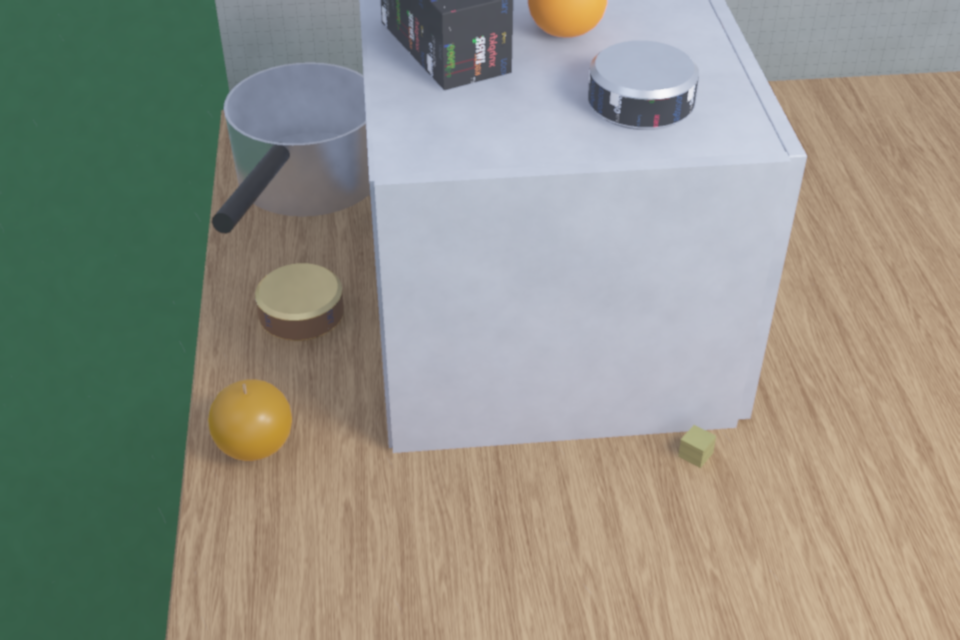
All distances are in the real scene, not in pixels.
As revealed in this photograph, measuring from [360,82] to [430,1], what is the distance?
1.450 ft

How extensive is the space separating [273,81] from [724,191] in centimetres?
66.2

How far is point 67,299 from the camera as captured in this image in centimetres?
220.0

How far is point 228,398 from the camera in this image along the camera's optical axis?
104.1cm

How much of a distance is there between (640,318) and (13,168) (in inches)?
74.23

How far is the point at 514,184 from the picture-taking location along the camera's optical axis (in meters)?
0.899

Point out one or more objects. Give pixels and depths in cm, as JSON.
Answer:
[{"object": "block", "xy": [697, 446], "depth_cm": 105.7}]

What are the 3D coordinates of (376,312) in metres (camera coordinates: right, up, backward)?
(-0.104, 0.008, -1.221)

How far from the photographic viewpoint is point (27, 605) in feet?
5.614

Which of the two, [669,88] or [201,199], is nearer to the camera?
[669,88]

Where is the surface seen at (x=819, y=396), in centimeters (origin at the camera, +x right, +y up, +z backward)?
(31.6, -7.1, -113.4)

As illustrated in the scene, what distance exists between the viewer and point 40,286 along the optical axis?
87.68 inches

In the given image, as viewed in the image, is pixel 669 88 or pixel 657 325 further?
pixel 657 325

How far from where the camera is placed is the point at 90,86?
2747 millimetres

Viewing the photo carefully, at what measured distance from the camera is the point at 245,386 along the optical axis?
1037 mm

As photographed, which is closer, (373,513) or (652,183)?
(652,183)

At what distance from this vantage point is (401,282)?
951 millimetres

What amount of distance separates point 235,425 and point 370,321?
0.224m
